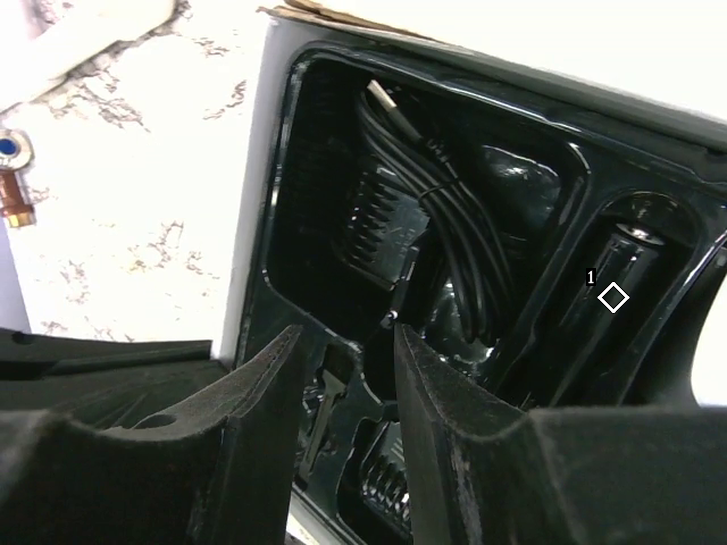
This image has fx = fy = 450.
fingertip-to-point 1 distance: 79 mm.
